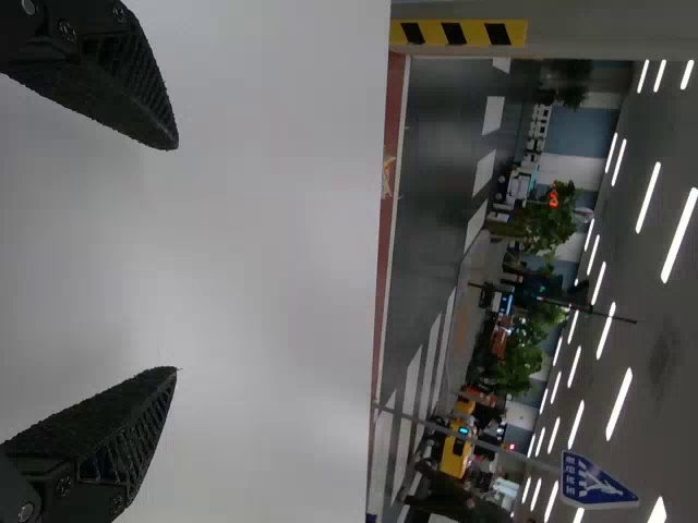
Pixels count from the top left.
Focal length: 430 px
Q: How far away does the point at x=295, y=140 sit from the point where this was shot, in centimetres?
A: Around 35.7 centimetres
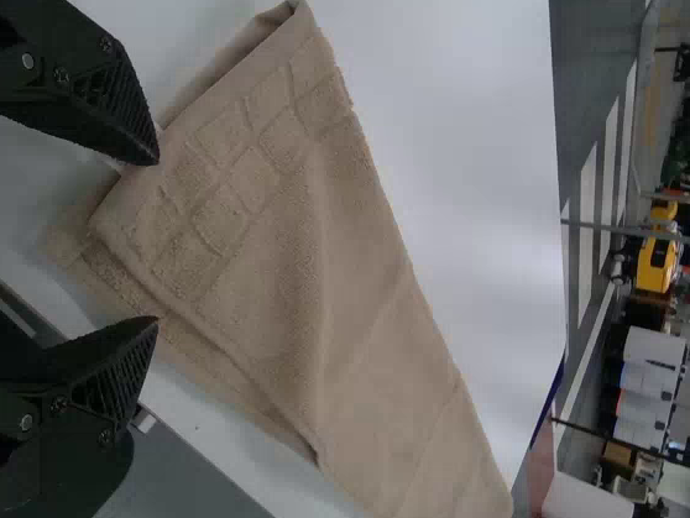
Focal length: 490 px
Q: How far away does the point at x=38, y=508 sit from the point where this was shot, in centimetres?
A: Around 68.5 centimetres
